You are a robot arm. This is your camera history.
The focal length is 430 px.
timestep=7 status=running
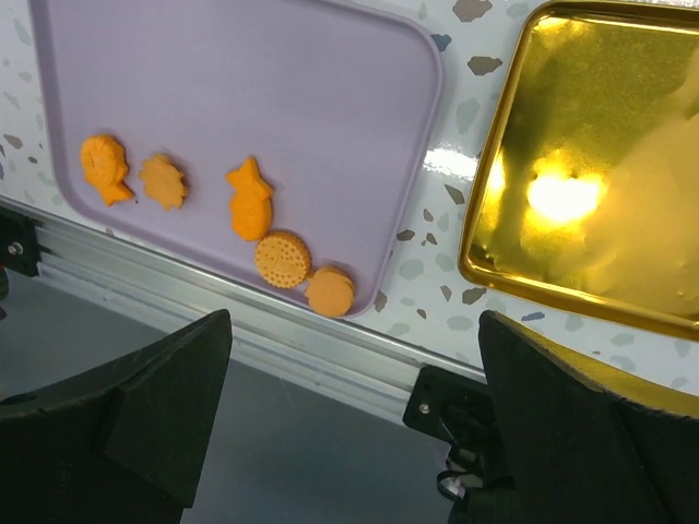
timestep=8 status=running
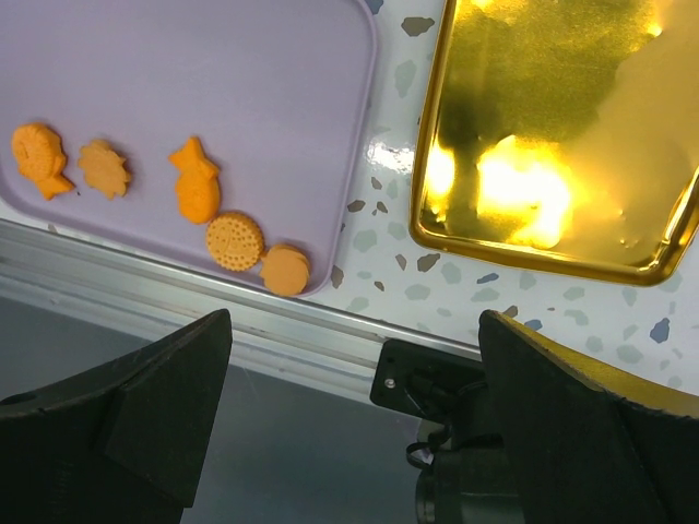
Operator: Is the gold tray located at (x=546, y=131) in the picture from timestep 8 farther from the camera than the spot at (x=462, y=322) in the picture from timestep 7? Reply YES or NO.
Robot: NO
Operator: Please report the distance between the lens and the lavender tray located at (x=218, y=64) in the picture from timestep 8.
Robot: ~11.4 inches
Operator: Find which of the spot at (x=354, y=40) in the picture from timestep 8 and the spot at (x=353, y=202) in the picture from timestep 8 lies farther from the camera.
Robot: The spot at (x=353, y=202) in the picture from timestep 8
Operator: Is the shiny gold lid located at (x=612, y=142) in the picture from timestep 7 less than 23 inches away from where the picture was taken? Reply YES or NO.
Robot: YES
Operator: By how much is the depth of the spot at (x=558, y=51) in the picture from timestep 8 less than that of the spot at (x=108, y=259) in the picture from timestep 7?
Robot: 6.9 inches
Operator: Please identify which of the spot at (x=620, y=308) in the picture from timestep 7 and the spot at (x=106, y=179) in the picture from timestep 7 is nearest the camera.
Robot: The spot at (x=620, y=308) in the picture from timestep 7
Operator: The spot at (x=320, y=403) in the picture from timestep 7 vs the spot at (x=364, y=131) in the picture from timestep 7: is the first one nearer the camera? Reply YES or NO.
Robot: NO
